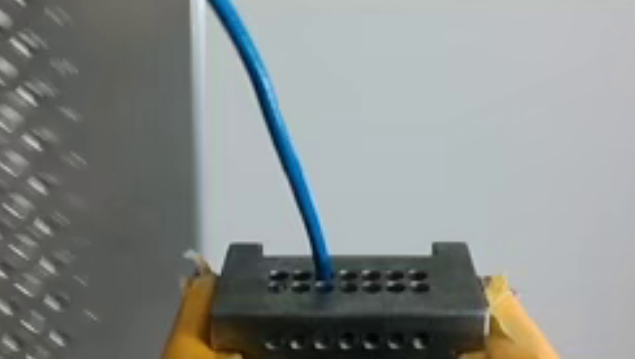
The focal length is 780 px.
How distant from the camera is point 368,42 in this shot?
1.020 meters

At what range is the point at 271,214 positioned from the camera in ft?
3.590

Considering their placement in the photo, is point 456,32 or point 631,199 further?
point 631,199

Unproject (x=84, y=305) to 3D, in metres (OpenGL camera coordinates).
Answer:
(-0.105, -0.057, -0.356)

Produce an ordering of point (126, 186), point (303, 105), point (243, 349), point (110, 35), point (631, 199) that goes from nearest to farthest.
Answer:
point (243, 349)
point (110, 35)
point (126, 186)
point (303, 105)
point (631, 199)

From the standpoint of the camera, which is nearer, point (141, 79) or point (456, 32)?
point (141, 79)

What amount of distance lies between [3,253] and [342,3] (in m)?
0.719

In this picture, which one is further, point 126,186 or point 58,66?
point 126,186

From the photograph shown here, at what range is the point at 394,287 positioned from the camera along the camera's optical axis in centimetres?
12.0

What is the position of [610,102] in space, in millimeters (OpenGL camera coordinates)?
(427, 112, -1139)

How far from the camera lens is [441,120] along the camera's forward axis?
1094mm

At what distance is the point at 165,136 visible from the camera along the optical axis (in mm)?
327

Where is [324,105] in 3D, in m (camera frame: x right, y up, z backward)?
(0.009, 0.099, -1.045)

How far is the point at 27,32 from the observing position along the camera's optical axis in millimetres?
299

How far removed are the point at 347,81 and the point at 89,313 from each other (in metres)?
0.719

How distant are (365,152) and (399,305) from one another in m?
0.978

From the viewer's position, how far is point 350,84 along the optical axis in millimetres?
1039

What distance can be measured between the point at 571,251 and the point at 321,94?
50.5 cm

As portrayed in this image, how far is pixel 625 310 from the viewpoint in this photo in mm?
1325

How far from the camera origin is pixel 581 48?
109.3cm

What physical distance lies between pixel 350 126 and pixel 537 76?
0.275 meters

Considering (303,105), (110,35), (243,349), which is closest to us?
(243,349)

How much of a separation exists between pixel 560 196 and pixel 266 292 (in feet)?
3.735
